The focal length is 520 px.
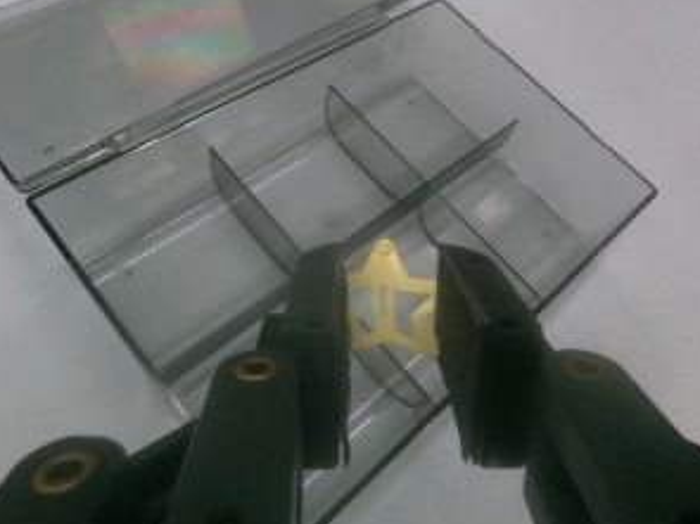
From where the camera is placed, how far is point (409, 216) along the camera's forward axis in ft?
0.715

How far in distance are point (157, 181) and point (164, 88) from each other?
4.9 centimetres

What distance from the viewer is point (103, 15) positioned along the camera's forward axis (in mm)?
231

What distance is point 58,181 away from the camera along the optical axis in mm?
152

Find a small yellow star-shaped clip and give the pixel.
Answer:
(385, 304)

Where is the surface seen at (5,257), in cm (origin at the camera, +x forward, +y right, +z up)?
(18.0, -12.2, 0.2)

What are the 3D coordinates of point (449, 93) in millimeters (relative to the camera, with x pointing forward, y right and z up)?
(247, 48, 81)

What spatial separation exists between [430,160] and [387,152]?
3.8 cm

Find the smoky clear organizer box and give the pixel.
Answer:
[198, 238]

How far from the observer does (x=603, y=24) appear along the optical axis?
30.9cm

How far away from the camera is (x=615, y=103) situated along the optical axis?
0.281m

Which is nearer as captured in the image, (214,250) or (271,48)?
(214,250)

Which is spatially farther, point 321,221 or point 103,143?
point 321,221

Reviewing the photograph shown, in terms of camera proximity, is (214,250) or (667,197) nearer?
(214,250)

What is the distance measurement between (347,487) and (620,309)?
0.141m

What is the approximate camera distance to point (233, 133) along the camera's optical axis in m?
0.215

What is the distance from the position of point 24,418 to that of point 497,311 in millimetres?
159

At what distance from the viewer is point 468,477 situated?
182 mm

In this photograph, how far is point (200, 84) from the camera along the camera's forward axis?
0.227 m
